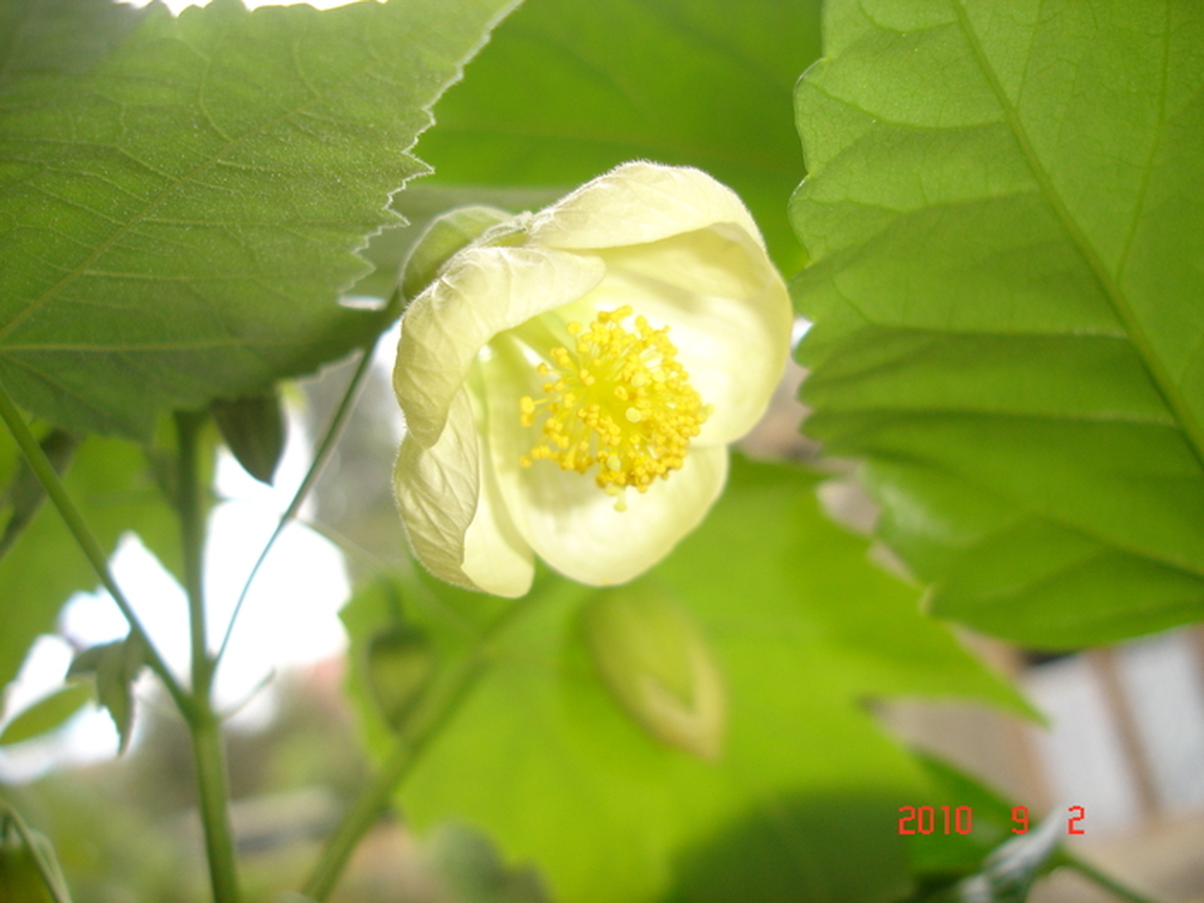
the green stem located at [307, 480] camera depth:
14 centimetres
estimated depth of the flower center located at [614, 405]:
15 centimetres
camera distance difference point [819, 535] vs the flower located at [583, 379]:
5 centimetres
